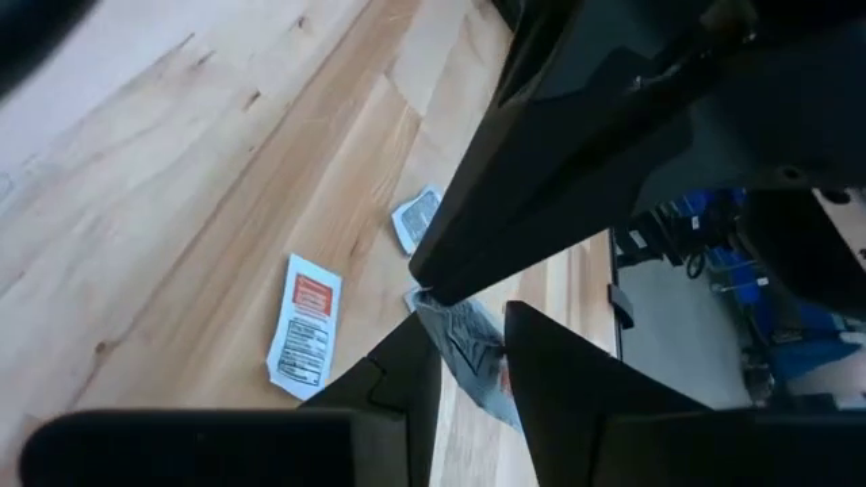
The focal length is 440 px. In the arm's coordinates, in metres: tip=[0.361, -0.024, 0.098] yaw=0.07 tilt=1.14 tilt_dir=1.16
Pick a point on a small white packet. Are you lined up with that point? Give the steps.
Small white packet: pixel (302, 345)
Spot straight below the gripper: (267, 403)
Error right in the image ~ 0.010 m
Error up in the image ~ 0.026 m
Image right, in the arm's axes = (cos(yaw), sin(yaw)) = (cos(0.07), sin(0.07)) = (0.998, 0.070)
Image up, in the arm's axes = (-sin(yaw), cos(yaw)) = (-0.070, 0.998)
Move = error right * image right + error up * image up = 0.010 * (0.998, 0.070) + 0.026 * (-0.070, 0.998) = (0.008, 0.027) m
New position = tip + move = (0.361, -0.024) + (0.008, 0.027) = (0.369, 0.003) m
Distance to move = sqrt(0.008**2 + 0.027**2) = 0.028 m
Lined up (within 0.02 m)? 0.028 >= 0.02, so no
